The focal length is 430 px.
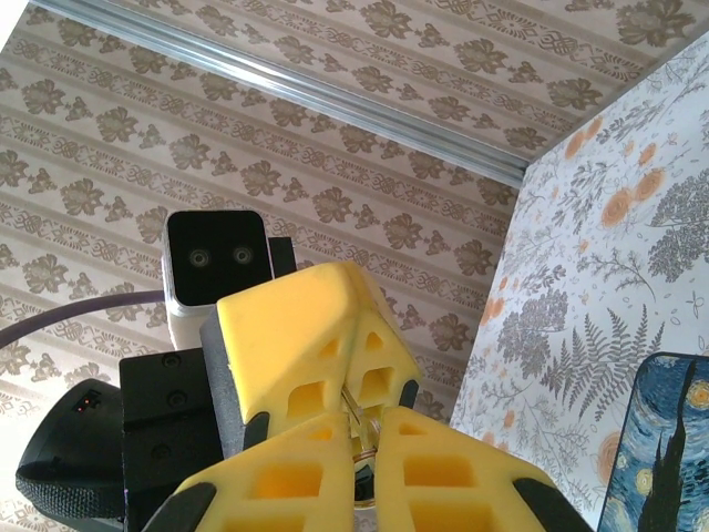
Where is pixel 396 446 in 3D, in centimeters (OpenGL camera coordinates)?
(0.6, -3.0, -7.3)

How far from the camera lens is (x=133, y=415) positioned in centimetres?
13.8

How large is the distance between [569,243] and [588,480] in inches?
10.12

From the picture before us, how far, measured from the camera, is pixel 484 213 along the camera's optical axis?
0.799 meters

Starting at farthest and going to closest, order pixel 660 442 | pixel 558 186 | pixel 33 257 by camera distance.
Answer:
pixel 33 257 > pixel 558 186 > pixel 660 442

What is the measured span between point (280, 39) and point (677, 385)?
0.706 meters

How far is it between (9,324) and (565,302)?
833 mm

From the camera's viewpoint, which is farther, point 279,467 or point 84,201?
point 84,201

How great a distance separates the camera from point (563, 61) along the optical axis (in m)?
0.535

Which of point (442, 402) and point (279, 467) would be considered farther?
point (442, 402)

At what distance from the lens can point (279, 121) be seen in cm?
79.1

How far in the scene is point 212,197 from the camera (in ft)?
2.500

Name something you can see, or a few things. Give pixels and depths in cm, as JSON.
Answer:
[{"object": "key", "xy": [350, 397], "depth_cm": 10.9}, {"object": "padlock", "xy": [363, 478], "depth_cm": 9.0}]

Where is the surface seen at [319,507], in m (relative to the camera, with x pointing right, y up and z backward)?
(-0.005, -0.032, -0.058)

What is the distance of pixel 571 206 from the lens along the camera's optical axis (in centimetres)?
51.8

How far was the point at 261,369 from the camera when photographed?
0.330 feet

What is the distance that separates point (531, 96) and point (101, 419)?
642 mm

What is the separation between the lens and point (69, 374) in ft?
2.301
